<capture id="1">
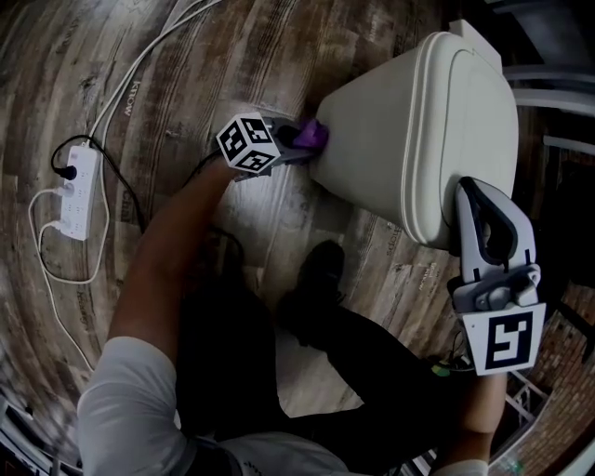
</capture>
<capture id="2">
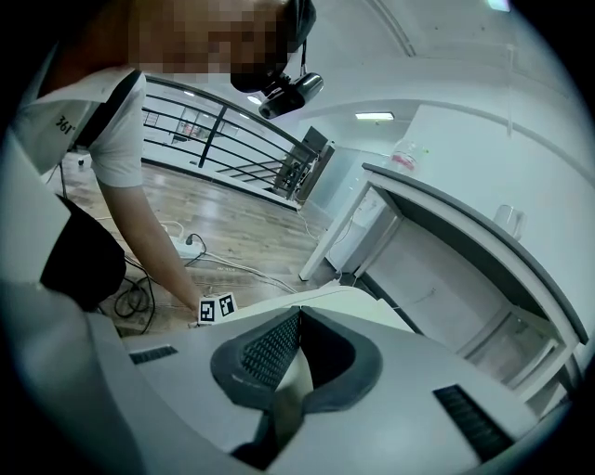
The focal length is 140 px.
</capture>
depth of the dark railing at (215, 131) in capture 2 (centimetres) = 135
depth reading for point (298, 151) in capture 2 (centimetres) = 216
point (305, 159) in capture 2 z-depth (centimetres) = 215
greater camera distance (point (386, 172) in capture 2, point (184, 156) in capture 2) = point (184, 156) in capture 2
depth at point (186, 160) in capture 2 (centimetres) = 144
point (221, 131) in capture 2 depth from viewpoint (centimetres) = 151
